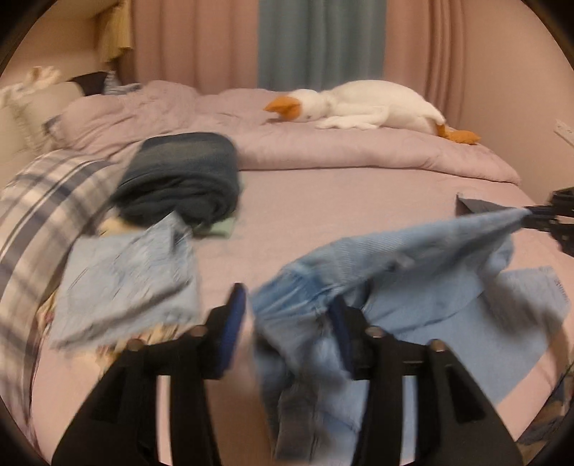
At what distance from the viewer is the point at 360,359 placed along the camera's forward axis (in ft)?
0.224

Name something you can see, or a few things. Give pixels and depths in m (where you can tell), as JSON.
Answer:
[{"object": "folded light blue garment", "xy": [126, 287], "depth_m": 0.189}, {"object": "plaid pillow", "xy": [47, 201]}, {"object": "folded dark blue garment", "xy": [183, 176], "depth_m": 0.286}, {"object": "bunched pants", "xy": [359, 272]}]

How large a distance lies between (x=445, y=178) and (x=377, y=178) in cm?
26.1

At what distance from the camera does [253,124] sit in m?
0.638

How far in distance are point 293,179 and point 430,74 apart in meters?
1.477

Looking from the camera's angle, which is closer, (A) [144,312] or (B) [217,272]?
(A) [144,312]

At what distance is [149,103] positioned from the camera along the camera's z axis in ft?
2.039

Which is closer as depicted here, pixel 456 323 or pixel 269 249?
pixel 456 323

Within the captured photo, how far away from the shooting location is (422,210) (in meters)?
0.399

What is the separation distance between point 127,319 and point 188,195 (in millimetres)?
189

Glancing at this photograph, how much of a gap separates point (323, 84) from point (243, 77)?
0.461 metres

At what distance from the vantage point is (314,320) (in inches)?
3.99

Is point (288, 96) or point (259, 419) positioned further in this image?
point (288, 96)

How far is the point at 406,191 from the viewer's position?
1.489 feet

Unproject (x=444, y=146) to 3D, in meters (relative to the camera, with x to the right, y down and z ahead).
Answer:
(0.543, -0.306, 0.577)

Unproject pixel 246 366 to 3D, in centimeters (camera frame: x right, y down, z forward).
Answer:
(-4.3, 13.5, 19.1)

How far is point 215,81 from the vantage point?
984 mm

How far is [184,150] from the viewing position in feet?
1.116
